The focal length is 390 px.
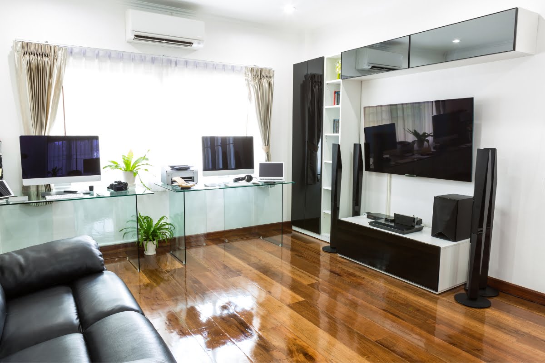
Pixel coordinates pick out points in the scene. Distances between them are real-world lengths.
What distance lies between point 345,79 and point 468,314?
263 cm

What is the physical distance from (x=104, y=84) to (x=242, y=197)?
1.94 metres

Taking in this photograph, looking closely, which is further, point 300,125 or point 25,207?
point 300,125

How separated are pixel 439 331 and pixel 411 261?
825mm

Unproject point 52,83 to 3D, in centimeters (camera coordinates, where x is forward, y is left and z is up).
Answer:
(372, 209, 93)

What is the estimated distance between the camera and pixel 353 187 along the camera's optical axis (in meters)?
4.38

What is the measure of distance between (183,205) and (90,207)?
2.84 feet

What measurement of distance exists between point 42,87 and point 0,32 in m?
0.57

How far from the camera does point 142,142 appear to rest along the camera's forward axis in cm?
432

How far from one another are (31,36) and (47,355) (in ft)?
10.7

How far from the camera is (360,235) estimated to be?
3.88 meters

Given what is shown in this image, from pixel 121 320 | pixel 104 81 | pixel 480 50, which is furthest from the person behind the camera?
pixel 104 81

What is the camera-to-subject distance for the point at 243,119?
4.96 metres

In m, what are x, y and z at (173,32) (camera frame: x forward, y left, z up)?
(4.08, 1.03, 1.55)

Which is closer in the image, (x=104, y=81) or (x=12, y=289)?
(x=12, y=289)

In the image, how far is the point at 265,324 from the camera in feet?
8.91

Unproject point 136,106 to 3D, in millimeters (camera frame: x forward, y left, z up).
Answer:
(4246, 1477, 808)

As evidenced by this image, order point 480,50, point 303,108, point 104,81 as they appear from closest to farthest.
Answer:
point 480,50, point 104,81, point 303,108

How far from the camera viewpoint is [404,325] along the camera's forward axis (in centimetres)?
271

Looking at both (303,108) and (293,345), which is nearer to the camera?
(293,345)

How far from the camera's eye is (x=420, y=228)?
3609 millimetres

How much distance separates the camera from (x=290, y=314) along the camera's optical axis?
286 cm

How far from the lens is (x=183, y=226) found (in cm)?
405
